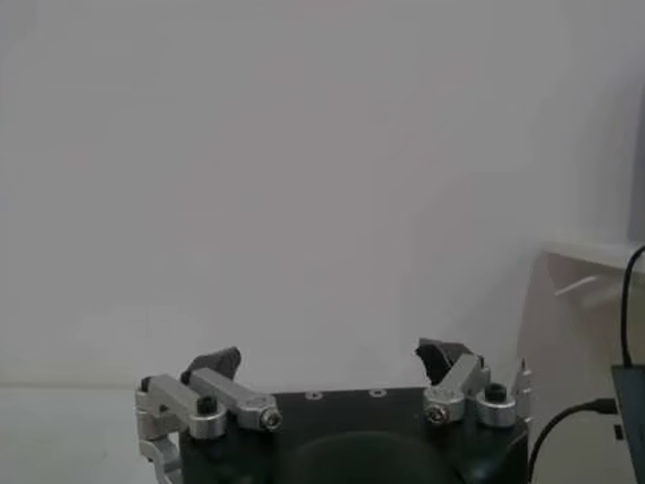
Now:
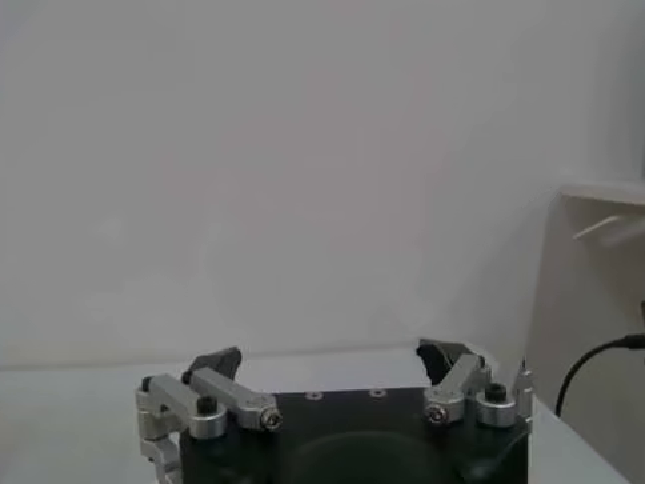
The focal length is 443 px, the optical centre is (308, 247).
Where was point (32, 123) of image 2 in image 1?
[37, 147]
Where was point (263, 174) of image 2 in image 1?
[252, 210]
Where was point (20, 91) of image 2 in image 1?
[29, 116]
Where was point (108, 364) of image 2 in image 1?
[84, 386]
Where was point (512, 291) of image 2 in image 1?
[493, 344]
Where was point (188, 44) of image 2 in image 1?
[190, 84]
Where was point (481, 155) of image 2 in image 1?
[466, 207]
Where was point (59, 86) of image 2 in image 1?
[65, 114]
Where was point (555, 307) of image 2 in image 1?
[535, 363]
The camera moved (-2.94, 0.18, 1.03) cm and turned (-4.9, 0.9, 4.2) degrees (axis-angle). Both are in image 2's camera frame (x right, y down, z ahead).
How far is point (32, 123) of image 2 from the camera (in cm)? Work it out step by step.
In image 1: (37, 147)
Lens distortion: small
Without the rotation = (37, 147) rotated by (4.9, -0.9, -4.2) degrees = (13, 126)
Shift in x = 13 - 32 = -19 px
Pixels from centre = 13 - 308 = -295 px
Depth = (focal length * move right - pixels from centre * move ahead) / shift = (443 * (-2.94) - (-295) * 1.03) / (-19) = (-1302.42 - (-303.85)) / (-19) = -998.57 / (-19) = 52.6 cm
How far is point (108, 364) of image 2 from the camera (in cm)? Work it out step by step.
In image 1: (84, 386)
Lens distortion: small
Without the rotation = (84, 386) rotated by (4.9, -0.9, -4.2) degrees = (90, 362)
Shift in x = 90 - 108 = -18 px
Pixels from centre = 90 - 308 = -218 px
Depth = (focal length * move right - pixels from centre * move ahead) / shift = (443 * (-2.94) - (-218) * 1.03) / (-18) = (-1302.42 - (-224.54)) / (-18) = -1077.88 / (-18) = 59.9 cm
